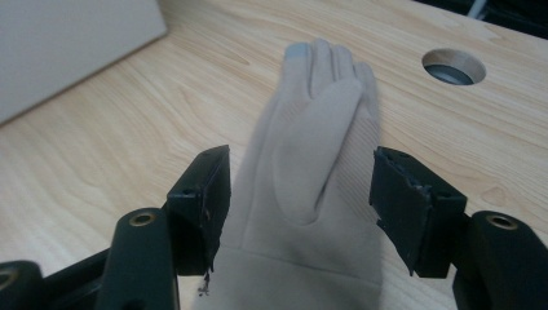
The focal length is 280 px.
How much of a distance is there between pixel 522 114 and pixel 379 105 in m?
0.10

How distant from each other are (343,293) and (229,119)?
138 mm

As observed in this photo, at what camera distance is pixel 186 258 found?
0.07 meters

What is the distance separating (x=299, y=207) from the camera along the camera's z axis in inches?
6.32

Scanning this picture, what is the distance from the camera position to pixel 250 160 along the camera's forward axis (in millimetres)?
189

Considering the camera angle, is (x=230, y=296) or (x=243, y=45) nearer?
(x=230, y=296)

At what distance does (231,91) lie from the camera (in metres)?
0.23

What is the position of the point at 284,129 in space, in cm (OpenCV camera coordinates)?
(0.8, -1.7, 19.5)

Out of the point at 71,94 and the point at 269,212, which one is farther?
the point at 71,94

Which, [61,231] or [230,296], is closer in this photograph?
[230,296]

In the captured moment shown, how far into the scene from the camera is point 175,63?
25.3cm

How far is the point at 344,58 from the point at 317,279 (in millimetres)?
177

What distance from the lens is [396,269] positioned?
0.14m

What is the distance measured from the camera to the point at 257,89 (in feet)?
0.75

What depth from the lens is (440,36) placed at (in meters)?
0.26

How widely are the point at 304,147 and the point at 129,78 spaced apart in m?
0.17

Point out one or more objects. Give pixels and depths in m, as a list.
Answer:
- glove [317, 149]: 0.180 m

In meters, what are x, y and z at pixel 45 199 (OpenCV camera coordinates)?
(-0.144, 0.029, 0.177)
